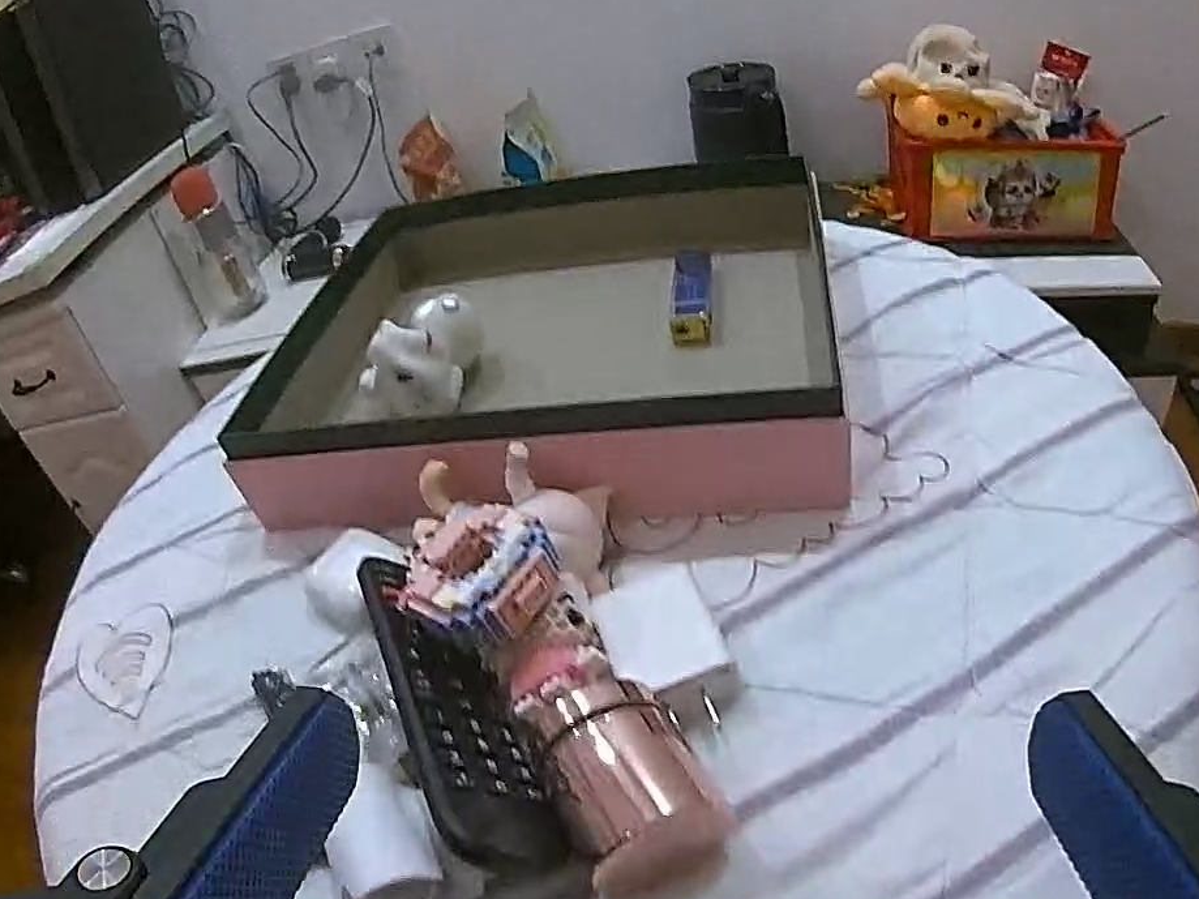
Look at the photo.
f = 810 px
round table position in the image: x=966, y=569
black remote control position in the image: x=457, y=726
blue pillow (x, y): blue pillow not found
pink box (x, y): x=561, y=465
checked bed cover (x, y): checked bed cover not visible
